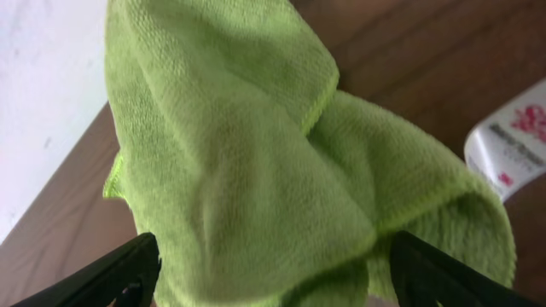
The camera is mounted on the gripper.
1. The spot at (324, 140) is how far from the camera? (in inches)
4.1
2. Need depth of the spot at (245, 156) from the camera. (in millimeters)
93
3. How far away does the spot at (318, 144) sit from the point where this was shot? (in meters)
0.104
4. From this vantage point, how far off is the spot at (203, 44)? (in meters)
0.103
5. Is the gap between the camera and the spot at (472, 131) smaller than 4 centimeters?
No
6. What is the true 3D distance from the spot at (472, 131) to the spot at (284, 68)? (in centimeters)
6.6
